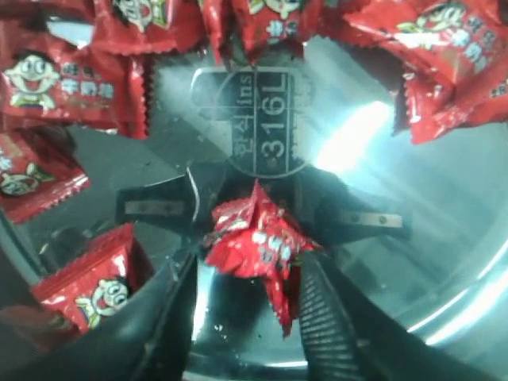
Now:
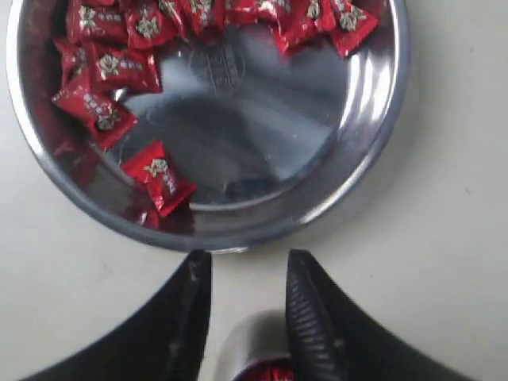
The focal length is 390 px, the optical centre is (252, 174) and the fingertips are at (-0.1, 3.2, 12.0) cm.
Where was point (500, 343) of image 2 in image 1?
out of view
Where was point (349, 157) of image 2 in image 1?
out of view
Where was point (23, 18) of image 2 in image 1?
out of view
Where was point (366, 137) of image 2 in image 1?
out of view
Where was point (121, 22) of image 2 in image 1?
out of view
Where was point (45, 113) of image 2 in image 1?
out of view
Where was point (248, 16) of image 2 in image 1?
[367, 39]
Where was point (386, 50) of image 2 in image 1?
out of view
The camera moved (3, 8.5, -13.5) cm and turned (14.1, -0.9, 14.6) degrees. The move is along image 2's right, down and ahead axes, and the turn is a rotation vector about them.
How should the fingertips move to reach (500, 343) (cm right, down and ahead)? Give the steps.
Same point in image 1: out of view, so can't triangulate
Depth ≈ 24.9 cm
Right of the camera ≈ 15.7 cm
Down from the camera ≈ 10.7 cm
Offset = (right, down, depth) − fingertips = (15.7, 10.7, 24.9) − (-0.1, 3.2, 12.0) = (15.8, 7.5, 12.9) cm
Would the fingertips close on that exact spot? no
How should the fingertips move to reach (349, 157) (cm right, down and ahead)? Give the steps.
Same point in image 1: out of view, so can't triangulate
Depth ≈ 23.7 cm
Right of the camera = (x − centre x) × depth ÷ focal length = (349 − 252) × 23.7 ÷ 390 = 5.9 cm
Down from the camera = (y − centre y) × depth ÷ focal length = (157 − 174) × 23.7 ÷ 390 = -1.0 cm
Offset = (right, down, depth) − fingertips = (5.9, -1.0, 23.7) − (-0.1, 3.2, 12.0) = (6.0, -4.2, 11.7) cm
Would the fingertips close on that exact spot? no
